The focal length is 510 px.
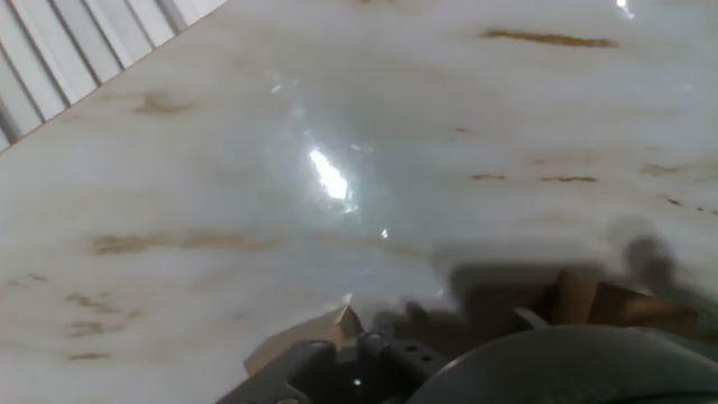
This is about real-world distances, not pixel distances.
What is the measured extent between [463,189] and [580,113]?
3.66 inches

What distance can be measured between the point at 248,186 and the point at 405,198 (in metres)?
0.108

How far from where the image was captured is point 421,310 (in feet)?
1.120

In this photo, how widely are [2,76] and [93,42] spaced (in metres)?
0.070

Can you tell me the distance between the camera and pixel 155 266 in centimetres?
34.8

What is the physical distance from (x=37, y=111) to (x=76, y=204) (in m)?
0.073

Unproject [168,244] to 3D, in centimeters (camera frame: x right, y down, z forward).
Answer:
(-13.5, 2.7, 34.8)

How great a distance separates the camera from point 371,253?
0.344 metres

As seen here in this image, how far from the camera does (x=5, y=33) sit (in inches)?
14.10

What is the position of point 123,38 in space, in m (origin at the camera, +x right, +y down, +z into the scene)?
(-0.169, -0.115, 0.356)

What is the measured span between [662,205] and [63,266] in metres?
0.407

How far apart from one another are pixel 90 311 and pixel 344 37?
0.255 metres

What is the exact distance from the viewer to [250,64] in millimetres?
351

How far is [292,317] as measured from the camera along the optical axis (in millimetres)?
344

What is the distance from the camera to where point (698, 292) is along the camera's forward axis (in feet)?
1.105

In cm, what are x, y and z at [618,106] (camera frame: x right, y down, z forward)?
(16.9, -6.6, 34.2)

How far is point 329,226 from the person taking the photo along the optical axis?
34.5 centimetres

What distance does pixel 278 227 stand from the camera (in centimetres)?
34.6
